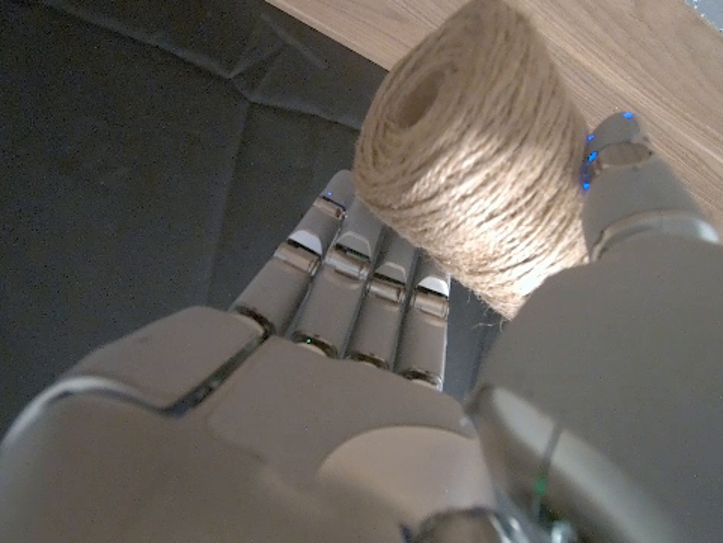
Straight-line distance, the spot at (127, 67) to the spot at (71, 239), in cm? 19.0
What's the z-distance of the spot at (88, 323) from the camera, in cm? 41.1
In this picture, how far from the camera is the spot at (0, 95), in cm? 39.0
How far does the camera sit from the spot at (169, 186), in cm? 41.9
How much farther away does the spot at (127, 67) sit than the spot at (601, 77), in cm? 6.6
Using depth, how far is the spot at (0, 95) from the spot at (88, 323), in cm? 23.6
Say the depth of the spot at (38, 145). Use cm. 39.7
what is distance of the spot at (71, 239) to the camera
Use cm. 40.6
